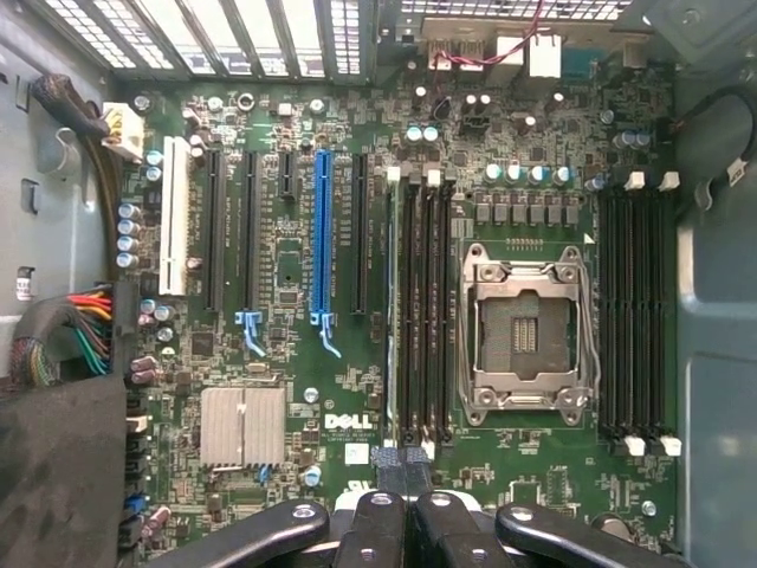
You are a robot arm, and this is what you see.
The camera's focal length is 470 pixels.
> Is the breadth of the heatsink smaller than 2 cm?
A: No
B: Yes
A
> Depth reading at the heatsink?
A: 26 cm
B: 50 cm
A
